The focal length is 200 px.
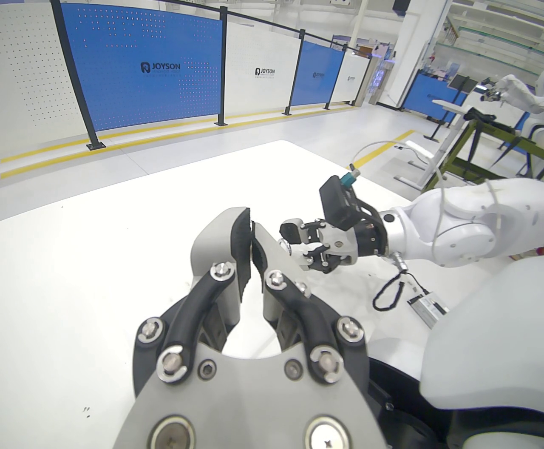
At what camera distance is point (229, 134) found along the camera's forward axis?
7.770 ft

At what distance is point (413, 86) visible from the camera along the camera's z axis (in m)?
4.409

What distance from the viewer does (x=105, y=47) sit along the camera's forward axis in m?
1.432

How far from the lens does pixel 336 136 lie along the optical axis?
292.3 cm

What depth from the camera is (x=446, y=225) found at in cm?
24.6

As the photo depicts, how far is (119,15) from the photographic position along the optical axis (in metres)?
1.374

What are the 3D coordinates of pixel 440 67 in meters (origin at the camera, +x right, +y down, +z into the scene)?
(4.344, -3.783, 4.358)

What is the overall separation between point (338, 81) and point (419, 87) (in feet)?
7.065

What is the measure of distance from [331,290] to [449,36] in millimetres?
7190

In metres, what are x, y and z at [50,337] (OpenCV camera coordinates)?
(-0.267, 0.143, 0.239)

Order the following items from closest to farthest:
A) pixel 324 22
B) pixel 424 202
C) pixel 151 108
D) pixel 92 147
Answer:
pixel 424 202
pixel 92 147
pixel 151 108
pixel 324 22

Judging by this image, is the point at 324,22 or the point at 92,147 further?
the point at 324,22

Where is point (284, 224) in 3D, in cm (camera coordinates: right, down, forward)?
(4.5, -0.4, 34.3)

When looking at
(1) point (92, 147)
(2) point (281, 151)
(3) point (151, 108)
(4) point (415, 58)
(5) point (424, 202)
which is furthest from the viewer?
(4) point (415, 58)

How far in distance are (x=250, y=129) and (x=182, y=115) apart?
83.7cm

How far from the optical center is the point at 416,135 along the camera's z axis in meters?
3.576

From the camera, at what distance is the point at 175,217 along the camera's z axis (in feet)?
1.399

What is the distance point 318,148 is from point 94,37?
2339 millimetres

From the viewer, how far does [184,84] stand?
203.1cm

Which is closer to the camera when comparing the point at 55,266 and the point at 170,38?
the point at 55,266

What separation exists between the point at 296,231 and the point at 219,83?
103.07 inches

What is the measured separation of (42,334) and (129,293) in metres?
0.114

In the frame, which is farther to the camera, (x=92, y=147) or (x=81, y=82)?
(x=92, y=147)
